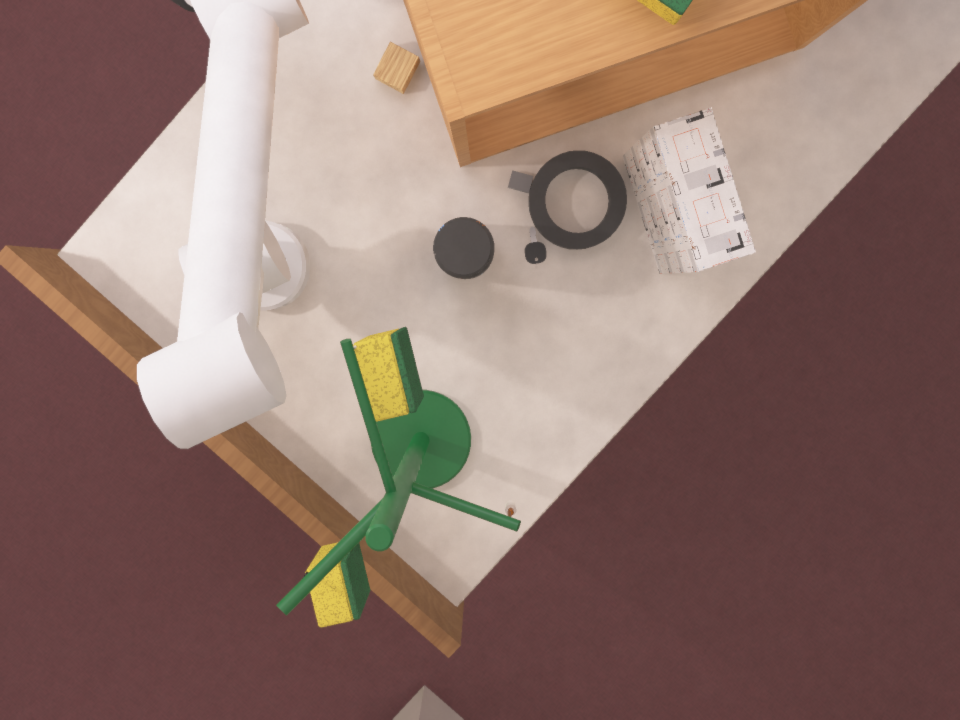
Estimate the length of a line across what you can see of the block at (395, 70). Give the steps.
Real size ≈ 4.4 cm
Edge pixels: (388, 85), (405, 50)
Apparent size = √((405 − 388)² + (85 − 50)²) = 39 px
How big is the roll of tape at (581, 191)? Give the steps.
Real size ≈ 11.4 cm
Edge pixels: (555, 244), (599, 156)
Apparent size = √((599 − 555)² + (244 − 156)²) = 98 px
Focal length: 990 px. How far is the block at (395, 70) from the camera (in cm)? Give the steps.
Depth = focal length × real size ÷ apparent size = 990 × 4.4 ÷ 39 = 111.7 cm
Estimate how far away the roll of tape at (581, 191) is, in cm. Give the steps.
Depth = focal length × real size ÷ apparent size = 990 × 11.4 ÷ 98 = 115.2 cm
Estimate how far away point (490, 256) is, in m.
1.046
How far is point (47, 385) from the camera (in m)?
1.934
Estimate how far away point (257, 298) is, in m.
0.808
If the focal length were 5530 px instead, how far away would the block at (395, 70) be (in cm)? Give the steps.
Depth = focal length × real size ÷ apparent size = 5530 × 4.4 ÷ 39 = 623.9 cm
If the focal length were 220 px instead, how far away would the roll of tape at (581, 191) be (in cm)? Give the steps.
Depth = focal length × real size ÷ apparent size = 220 × 11.4 ÷ 98 = 25.6 cm
